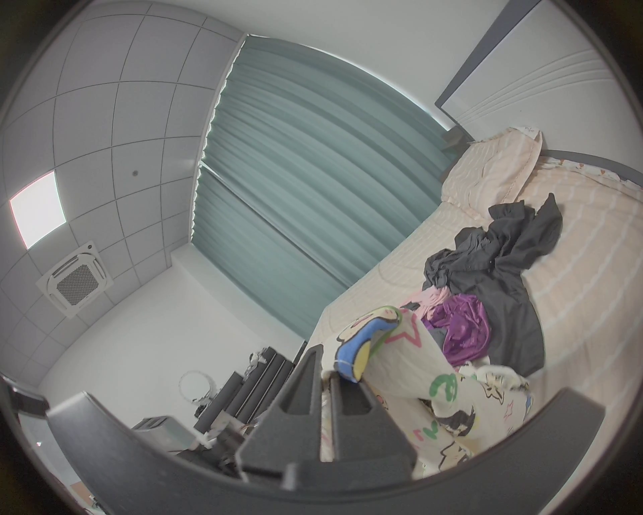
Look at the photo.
What is the distance between the camera and the surface at (389, 109)? Report lengths in cm. Round it.
=> Approximately 108 cm.
What is the distance between the camera and the surface at (332, 248)? Report lengths in cm. Round it.
=> Approximately 187 cm.
What is the distance between the camera and the surface at (374, 268)? Report lengths in cm. Round it.
=> Approximately 140 cm.
What is the distance between the camera and the surface at (204, 388)? Report lengths in cm. Round it.
=> Approximately 191 cm.
What is the distance between the camera and the surface at (380, 190)? Report lengths in cm. Round it.
=> Approximately 142 cm.
What is the distance between the camera and the surface at (291, 140)? Report lengths in cm. Round it.
=> Approximately 145 cm.
the depth at the surface at (257, 151)? Report lengths in cm. Round it.
=> Approximately 161 cm.
How distant is the surface at (204, 388) from the surface at (380, 190)? Report lengths in cm. Round it.
=> Approximately 344 cm.
